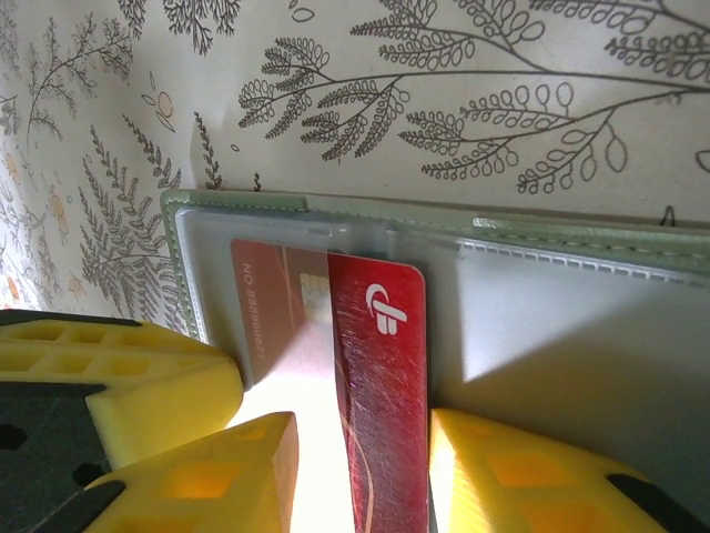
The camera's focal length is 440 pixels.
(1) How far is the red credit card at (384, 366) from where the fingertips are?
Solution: 1.5 cm
